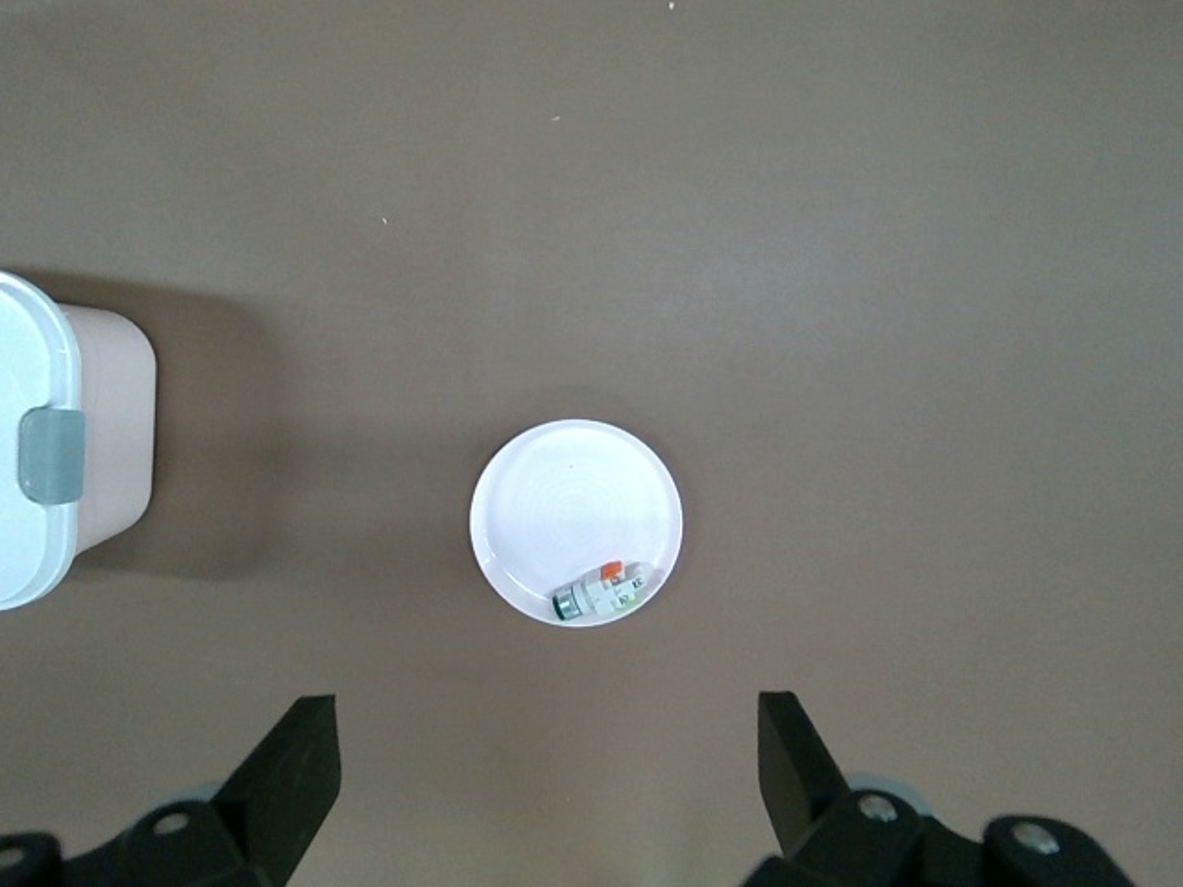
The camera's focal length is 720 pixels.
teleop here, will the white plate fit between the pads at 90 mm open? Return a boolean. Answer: false
